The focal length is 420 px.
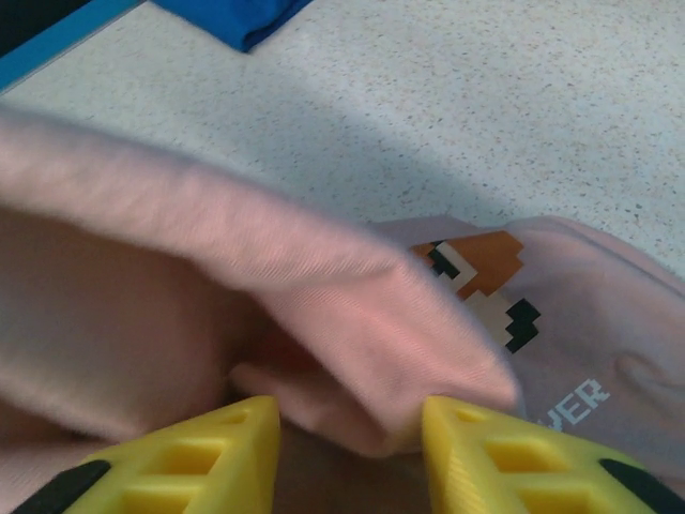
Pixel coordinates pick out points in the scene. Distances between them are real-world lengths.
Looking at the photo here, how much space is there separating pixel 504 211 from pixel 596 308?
11.9cm

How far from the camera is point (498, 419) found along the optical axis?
0.253 ft

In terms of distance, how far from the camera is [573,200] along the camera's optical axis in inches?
12.39

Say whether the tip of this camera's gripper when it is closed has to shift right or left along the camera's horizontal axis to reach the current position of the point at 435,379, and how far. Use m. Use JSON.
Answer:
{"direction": "right", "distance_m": 0.019}

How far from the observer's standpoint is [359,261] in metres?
0.079

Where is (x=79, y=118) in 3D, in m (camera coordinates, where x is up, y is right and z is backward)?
(0.152, -0.281, -0.441)

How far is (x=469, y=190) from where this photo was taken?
1.088ft

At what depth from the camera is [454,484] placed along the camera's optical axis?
7.0 cm

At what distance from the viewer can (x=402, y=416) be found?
10.0 centimetres

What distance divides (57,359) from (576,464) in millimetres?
86

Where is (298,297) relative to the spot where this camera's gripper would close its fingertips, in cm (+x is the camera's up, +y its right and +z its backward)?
(2.7, -1.1, 0.4)

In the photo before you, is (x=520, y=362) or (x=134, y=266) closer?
(x=134, y=266)

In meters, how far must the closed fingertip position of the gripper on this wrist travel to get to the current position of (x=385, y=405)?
0.011

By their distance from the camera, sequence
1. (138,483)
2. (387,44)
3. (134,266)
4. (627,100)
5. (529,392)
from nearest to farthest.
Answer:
(138,483) < (134,266) < (529,392) < (627,100) < (387,44)

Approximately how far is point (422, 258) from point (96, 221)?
0.667 feet

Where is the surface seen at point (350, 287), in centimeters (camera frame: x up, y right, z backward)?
(-0.5, 0.1, -8.6)

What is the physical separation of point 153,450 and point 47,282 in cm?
3.4

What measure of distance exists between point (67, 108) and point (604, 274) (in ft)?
1.721

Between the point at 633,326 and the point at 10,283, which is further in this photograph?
the point at 633,326

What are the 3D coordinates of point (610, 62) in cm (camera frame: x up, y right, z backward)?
(17.9, 24.1, -37.4)

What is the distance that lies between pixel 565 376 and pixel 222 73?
0.422 metres

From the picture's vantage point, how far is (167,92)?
439 mm

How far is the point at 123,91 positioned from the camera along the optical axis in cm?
45.2

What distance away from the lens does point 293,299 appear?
3.56 inches

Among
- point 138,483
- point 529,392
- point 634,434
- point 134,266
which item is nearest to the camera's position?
point 138,483

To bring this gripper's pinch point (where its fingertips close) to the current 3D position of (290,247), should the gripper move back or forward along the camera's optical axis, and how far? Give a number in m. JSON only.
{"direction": "back", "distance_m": 0.020}

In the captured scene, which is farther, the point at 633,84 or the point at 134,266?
the point at 633,84
